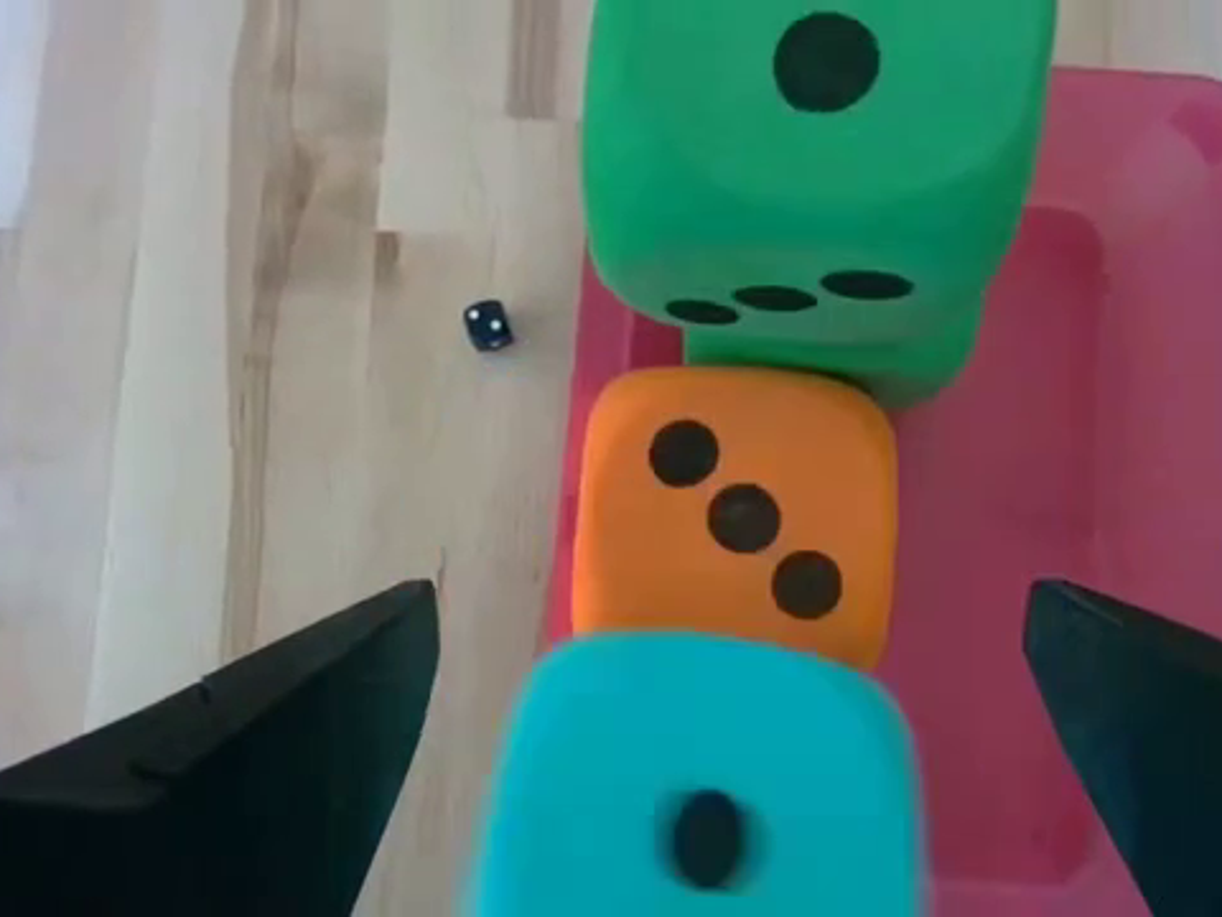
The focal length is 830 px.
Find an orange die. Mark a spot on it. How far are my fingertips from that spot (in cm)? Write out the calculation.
Where the fingertips would meet: at (738, 610), depth ~ 11.0 cm
Orange die: at (731, 520), depth ~ 20.0 cm
Ahead = object depth - fingertip depth = 20.0 - 11.0 = 9.0 cm
Right of the fingertips ~ 0.7 cm
Down from the fingertips ~ -0.6 cm
Straight-line distance = sqrt(ahead**2 + right**2 + down**2) = sqrt(9.0**2 + 0.7**2 + (-0.6)**2) = 9.0 cm
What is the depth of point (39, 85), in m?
0.31
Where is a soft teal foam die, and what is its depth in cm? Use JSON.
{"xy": [693, 775], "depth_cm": 14.5}
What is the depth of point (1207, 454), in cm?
28.1
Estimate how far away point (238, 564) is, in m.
0.28
